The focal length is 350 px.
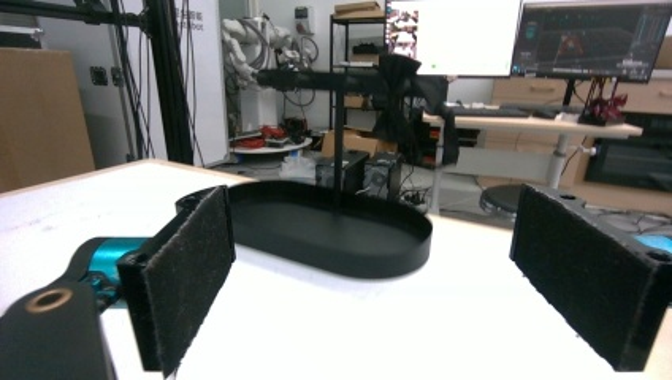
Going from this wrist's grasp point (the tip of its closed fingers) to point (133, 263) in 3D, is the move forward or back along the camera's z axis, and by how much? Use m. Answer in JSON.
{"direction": "back", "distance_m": 0.053}

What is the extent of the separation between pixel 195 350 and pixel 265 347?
0.169 feet

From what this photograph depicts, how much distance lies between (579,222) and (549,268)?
0.02m

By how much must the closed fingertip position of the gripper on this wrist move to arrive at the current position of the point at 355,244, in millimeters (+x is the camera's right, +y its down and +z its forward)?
(15, 59, 300)

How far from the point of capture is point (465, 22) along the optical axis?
1.59 m

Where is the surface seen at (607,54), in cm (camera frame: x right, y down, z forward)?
(117.2, -58.2, 147.1)

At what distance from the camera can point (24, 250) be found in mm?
385

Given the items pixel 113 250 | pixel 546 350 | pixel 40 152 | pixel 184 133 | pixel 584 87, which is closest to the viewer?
pixel 113 250

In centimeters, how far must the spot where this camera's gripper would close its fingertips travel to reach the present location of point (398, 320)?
21.2

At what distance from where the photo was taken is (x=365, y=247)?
1.328 ft

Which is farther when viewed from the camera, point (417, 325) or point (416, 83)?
point (416, 83)

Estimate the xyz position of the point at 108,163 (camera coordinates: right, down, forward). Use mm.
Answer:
(-1475, -167, 2223)

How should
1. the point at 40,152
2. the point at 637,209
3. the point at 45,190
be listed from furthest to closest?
1. the point at 637,209
2. the point at 40,152
3. the point at 45,190

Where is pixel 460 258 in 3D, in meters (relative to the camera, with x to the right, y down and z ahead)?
(0.141, 0.078, 0.387)

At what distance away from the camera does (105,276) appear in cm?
6.8

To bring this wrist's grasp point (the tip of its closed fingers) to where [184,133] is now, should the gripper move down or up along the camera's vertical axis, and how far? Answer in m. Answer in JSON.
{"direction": "up", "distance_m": 0.246}

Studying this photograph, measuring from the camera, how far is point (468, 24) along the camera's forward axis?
1.59m

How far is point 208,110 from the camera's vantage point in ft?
8.00

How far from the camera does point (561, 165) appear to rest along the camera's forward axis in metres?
1.71

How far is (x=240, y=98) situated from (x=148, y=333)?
3340mm

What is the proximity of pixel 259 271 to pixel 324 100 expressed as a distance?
129.22 inches

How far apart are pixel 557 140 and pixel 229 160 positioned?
2430 millimetres

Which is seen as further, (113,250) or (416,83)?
(416,83)

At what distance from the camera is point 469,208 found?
220.1 centimetres

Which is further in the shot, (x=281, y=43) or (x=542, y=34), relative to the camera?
(x=281, y=43)

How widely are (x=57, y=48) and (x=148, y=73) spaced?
87.6 centimetres

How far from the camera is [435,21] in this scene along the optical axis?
161.4 centimetres
